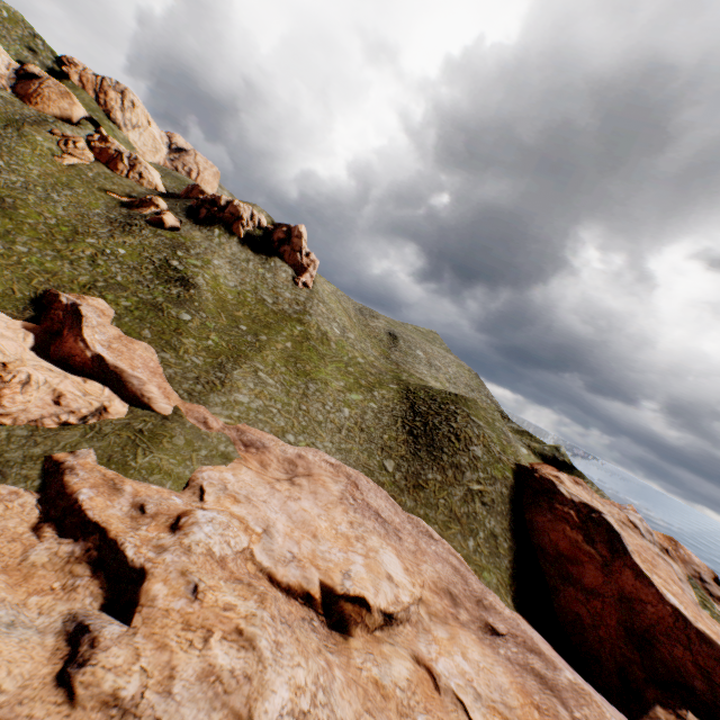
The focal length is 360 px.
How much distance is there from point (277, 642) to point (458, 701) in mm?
10285

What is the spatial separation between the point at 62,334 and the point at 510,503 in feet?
143

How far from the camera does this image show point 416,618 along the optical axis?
2061cm

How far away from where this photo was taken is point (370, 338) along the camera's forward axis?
71125mm

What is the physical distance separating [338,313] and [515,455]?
38.1m

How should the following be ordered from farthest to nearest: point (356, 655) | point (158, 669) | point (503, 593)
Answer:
point (503, 593) → point (356, 655) → point (158, 669)

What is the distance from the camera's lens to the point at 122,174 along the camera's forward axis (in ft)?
213

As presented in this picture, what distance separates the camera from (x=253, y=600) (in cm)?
1470

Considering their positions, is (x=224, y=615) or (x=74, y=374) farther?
(x=74, y=374)

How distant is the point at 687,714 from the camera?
2423 centimetres

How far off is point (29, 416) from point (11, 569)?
461 inches

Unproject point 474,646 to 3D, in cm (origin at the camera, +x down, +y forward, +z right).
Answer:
(1627, 2045, 649)

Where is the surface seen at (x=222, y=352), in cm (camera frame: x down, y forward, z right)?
(-76, 3741, -1432)

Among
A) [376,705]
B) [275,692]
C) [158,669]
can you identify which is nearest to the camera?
[158,669]

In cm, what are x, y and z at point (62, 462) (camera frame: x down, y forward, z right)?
(580, 2028, -1676)

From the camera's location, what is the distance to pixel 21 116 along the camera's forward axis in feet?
187

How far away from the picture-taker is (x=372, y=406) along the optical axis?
4262cm

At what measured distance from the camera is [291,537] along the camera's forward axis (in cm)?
2088

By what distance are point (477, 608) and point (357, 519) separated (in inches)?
369

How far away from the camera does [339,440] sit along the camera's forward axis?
35094mm

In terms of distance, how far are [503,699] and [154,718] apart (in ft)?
55.0

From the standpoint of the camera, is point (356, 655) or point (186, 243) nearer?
point (356, 655)

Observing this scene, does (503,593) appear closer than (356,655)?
No
